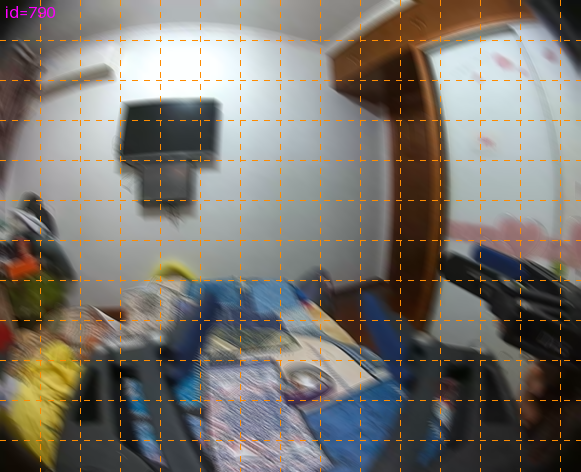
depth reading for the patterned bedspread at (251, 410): 0.3 metres
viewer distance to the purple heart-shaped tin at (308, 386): 0.4 metres
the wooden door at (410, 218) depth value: 2.0 metres
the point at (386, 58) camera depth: 1.2 metres
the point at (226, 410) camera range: 0.3 metres
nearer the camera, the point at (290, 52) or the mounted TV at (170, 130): The mounted TV at (170, 130)
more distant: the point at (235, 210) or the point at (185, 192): The point at (235, 210)
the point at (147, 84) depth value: 1.2 metres
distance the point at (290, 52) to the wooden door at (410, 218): 2.0 metres
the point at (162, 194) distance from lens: 1.3 metres
